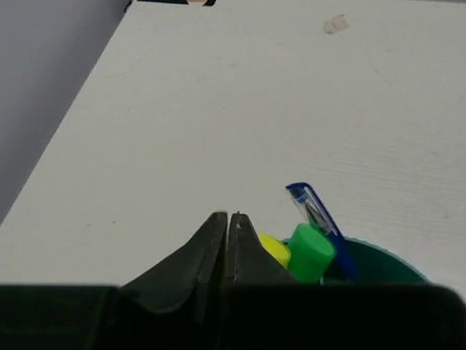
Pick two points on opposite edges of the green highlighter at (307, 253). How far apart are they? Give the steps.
Actual size ~ 2.5 cm
Edges: (288, 242), (327, 266)
Size in pixels = sqrt((327 - 288)**2 + (266 - 242)**2) = 46 px
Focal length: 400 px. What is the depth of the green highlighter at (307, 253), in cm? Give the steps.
Depth = focal length * actual size / size in pixels = 400 * 2.5 / 46 = 21.7 cm
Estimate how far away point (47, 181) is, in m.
0.41
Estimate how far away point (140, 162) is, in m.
0.40
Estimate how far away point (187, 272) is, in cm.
8.8
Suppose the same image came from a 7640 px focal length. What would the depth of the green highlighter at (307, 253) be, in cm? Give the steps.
Depth = focal length * actual size / size in pixels = 7640 * 2.5 / 46 = 415.2 cm
